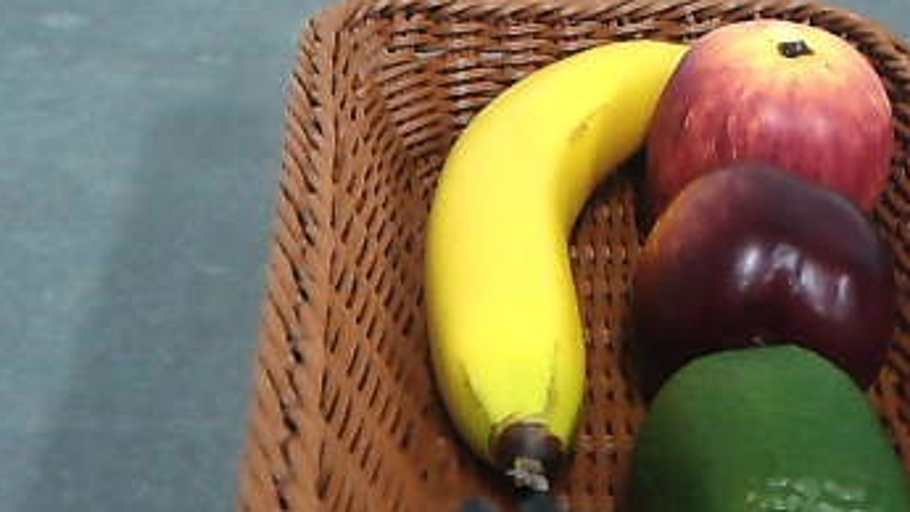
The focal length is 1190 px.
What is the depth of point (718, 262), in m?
0.28
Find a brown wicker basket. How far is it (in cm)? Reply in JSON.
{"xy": [346, 376], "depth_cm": 24.7}
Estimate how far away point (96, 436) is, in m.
0.30
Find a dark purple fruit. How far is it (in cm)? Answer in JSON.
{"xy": [766, 270], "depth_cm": 27.5}
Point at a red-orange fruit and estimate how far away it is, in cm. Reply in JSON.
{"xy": [774, 106], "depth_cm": 32.3}
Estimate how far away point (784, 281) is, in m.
0.27
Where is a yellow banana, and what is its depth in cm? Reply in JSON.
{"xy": [518, 230], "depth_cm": 30.0}
